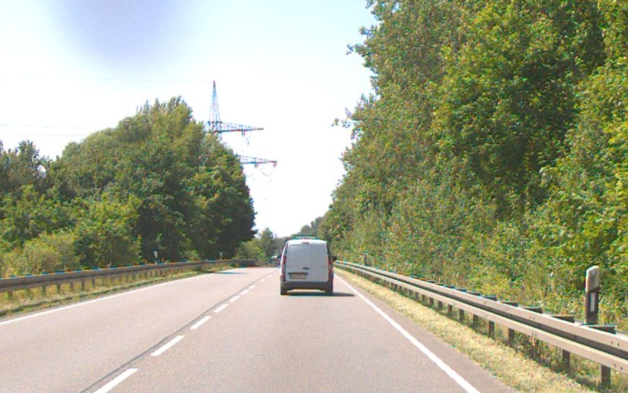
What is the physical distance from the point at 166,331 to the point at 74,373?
7962 mm

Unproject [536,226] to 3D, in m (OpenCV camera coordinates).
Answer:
(5.55, 0.71, 30.80)

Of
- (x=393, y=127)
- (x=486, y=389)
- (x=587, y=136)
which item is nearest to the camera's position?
(x=486, y=389)

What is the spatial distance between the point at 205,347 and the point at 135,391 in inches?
236

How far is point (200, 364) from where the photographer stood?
53.2 ft

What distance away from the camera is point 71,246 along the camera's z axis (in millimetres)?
52275

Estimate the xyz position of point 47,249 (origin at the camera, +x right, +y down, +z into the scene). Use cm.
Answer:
(-1113, 213, 5206)

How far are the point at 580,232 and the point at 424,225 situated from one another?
26.6 metres

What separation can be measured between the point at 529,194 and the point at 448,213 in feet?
36.7

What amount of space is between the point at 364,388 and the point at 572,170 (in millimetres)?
18218

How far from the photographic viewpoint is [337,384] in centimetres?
1387

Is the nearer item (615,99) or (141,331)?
(141,331)

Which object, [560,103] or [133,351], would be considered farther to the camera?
[560,103]

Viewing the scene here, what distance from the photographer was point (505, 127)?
125ft

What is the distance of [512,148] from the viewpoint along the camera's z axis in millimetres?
37279

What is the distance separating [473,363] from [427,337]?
4631 mm

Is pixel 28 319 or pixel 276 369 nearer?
pixel 276 369

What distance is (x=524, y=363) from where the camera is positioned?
605 inches

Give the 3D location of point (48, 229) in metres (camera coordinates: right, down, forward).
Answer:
(-12.50, 1.49, 58.82)

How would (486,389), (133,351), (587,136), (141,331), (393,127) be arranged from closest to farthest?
(486,389) → (133,351) → (141,331) → (587,136) → (393,127)

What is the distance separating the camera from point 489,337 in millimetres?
19302

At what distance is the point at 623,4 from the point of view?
30.2m

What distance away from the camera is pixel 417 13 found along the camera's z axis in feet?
177
